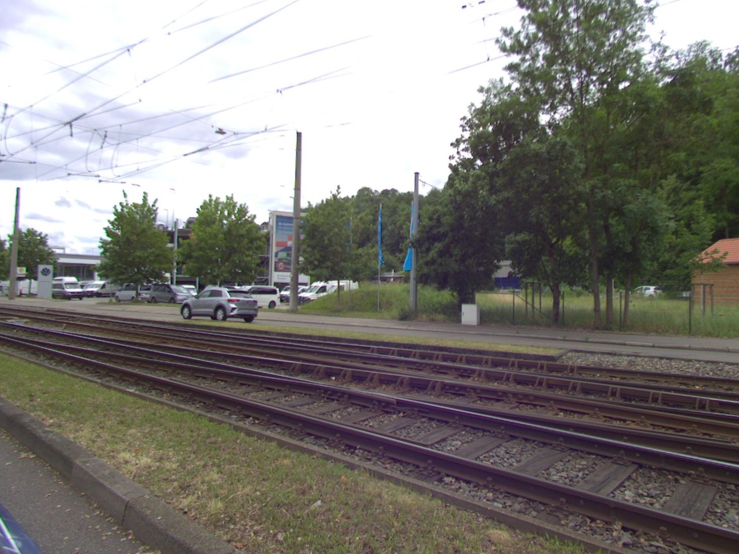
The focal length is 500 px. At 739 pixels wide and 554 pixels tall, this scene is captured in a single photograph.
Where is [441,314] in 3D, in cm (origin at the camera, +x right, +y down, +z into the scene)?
(382, 192, 2638)

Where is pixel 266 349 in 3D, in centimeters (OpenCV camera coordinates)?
(-259, 179, 1288)

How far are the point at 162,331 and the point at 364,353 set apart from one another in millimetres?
8735

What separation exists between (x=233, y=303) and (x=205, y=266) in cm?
1559

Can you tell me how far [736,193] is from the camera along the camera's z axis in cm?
4975

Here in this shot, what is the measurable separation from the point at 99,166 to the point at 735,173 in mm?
51516

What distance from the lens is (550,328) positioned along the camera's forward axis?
70.9 feet

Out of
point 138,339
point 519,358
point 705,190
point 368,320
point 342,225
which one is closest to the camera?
point 519,358

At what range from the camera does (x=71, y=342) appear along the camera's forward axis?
1460 cm

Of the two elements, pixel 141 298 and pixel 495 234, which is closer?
pixel 495 234

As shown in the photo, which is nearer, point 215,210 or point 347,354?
point 347,354

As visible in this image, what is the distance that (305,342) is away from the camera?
1411 cm

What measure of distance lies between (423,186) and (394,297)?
9.17 metres

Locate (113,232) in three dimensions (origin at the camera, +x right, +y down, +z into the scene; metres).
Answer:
(-22.47, -3.85, 45.42)

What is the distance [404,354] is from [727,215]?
163 feet

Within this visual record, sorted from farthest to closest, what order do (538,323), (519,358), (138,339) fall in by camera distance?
(538,323), (138,339), (519,358)

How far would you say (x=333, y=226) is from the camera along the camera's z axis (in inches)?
1260

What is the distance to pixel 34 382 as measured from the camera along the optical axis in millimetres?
7166

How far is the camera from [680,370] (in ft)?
32.3

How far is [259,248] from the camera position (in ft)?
126

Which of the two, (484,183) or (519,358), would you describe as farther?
(484,183)

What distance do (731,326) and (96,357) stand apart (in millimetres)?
21110

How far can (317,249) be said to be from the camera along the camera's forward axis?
30.4 metres
